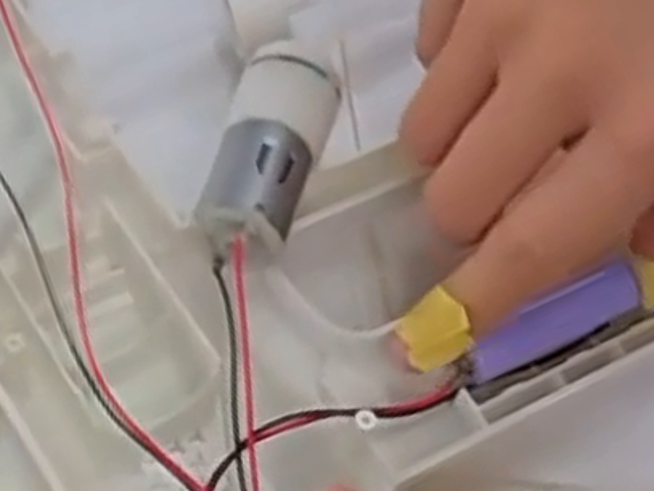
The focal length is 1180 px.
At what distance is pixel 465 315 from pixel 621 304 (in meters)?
0.055

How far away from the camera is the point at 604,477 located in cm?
30.5

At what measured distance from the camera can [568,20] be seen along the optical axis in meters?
0.243

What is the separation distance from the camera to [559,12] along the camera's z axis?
0.244m

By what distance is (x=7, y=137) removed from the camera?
1.112 ft

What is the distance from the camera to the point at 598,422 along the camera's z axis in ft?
1.018

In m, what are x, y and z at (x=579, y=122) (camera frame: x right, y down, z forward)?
(0.052, -0.026, 0.250)

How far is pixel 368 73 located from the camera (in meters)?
0.373

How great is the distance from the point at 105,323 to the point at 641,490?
14.4 centimetres

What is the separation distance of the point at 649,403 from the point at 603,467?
0.022 m

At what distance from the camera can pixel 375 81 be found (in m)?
0.373

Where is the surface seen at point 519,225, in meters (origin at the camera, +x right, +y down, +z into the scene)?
(0.042, -0.004, 0.260)

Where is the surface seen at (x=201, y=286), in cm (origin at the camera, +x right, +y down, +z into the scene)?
(-3.3, 1.1, 30.7)

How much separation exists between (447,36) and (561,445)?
11.0 cm

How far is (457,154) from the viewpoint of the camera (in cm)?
26.7

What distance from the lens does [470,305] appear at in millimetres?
271
